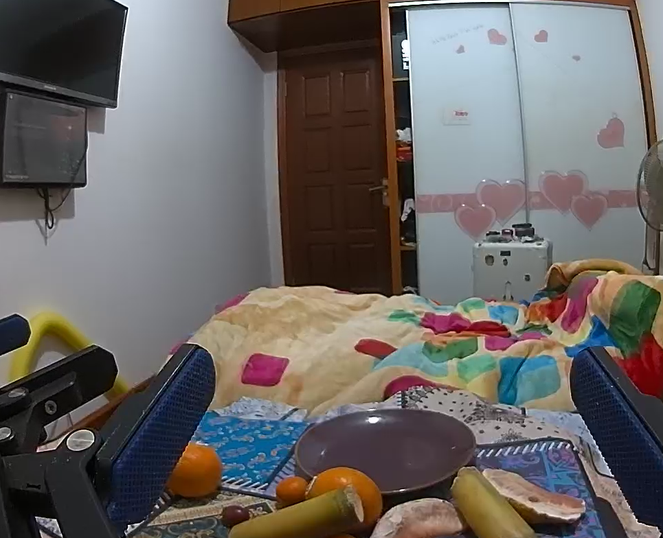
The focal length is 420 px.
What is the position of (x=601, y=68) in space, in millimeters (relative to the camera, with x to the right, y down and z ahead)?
(1471, -1104, 1808)

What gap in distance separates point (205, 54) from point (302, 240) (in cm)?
147.4

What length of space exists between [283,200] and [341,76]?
3.263 ft

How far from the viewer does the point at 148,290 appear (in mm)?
1796

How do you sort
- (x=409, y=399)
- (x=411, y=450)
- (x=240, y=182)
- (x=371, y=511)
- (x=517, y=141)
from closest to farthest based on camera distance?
(x=371, y=511), (x=411, y=450), (x=409, y=399), (x=517, y=141), (x=240, y=182)

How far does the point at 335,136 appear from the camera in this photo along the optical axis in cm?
289.5

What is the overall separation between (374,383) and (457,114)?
1.851m

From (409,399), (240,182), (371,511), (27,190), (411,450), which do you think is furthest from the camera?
(240,182)

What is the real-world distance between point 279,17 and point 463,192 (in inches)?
61.95

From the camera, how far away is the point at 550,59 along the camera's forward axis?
189.4cm

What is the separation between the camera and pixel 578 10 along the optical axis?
178.4cm

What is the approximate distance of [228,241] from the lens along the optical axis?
2.550 meters

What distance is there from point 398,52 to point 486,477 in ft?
7.659

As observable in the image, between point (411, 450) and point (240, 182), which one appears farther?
point (240, 182)

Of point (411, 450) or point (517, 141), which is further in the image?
point (517, 141)

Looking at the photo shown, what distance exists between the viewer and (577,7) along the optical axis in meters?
1.781

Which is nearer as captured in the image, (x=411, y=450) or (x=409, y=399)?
(x=411, y=450)

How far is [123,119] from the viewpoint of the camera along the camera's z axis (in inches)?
62.17

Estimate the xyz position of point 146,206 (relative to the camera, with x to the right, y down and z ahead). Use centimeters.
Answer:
(-84.0, -26.1, 177.8)

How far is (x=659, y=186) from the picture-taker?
139.8cm

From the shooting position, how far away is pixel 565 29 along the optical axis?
1831 millimetres

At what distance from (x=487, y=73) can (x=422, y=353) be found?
1843mm

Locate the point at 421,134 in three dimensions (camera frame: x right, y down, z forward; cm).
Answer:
(48.1, -73.4, 219.7)
